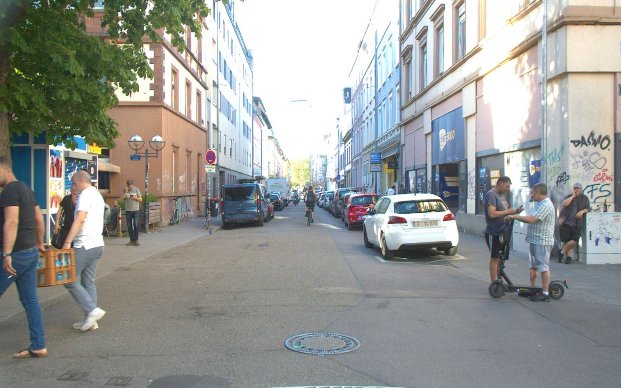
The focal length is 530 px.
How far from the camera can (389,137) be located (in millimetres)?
34197

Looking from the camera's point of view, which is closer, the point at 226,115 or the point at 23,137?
the point at 23,137

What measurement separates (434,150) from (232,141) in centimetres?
2628

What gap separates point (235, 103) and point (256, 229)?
92.9ft

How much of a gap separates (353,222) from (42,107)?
13891 mm

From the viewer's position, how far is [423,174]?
82.3 ft

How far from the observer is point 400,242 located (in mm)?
12176

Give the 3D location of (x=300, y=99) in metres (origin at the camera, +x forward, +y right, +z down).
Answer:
(42.04, -0.80, -7.15)

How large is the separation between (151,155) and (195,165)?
6.97 metres

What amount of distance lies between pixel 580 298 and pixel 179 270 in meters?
7.04

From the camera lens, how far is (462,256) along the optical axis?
40.1ft

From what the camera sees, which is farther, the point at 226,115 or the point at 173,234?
the point at 226,115

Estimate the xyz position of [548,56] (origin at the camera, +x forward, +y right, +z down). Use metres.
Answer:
(11.86, 5.38, -2.95)

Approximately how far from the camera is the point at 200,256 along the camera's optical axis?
12.5m

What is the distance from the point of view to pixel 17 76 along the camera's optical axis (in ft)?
36.3

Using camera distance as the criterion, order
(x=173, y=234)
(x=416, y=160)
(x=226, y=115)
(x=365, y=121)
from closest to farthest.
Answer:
(x=173, y=234), (x=416, y=160), (x=226, y=115), (x=365, y=121)

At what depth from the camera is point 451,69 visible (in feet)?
65.8

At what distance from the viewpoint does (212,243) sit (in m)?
15.6

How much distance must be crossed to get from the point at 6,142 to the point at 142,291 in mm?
5039

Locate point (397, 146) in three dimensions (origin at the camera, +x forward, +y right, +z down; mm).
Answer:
(31550, 5198, -2740)

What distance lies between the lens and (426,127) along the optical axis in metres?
23.9

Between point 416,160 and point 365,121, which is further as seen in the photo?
point 365,121

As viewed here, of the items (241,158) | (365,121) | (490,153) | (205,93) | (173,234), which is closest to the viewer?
(490,153)
